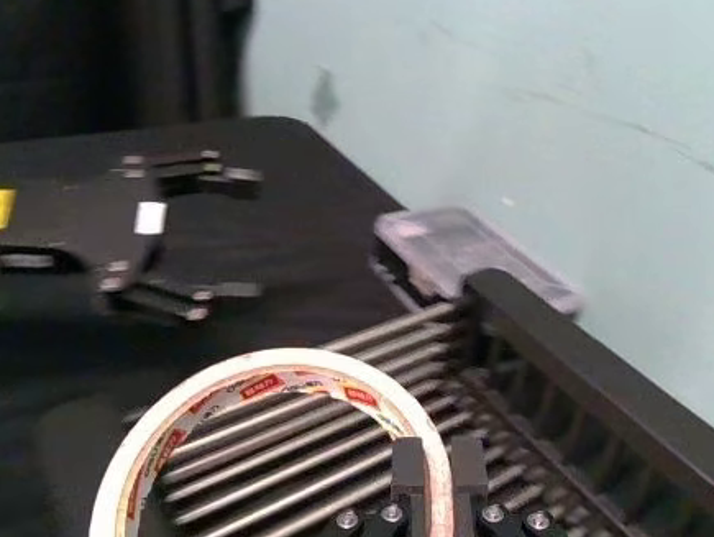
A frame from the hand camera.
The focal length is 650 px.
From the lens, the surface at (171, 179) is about 364 mm away.
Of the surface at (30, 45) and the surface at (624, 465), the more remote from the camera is the surface at (30, 45).
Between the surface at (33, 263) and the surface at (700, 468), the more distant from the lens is the surface at (33, 263).
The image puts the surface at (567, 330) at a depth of 359 mm.
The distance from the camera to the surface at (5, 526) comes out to 345 mm.
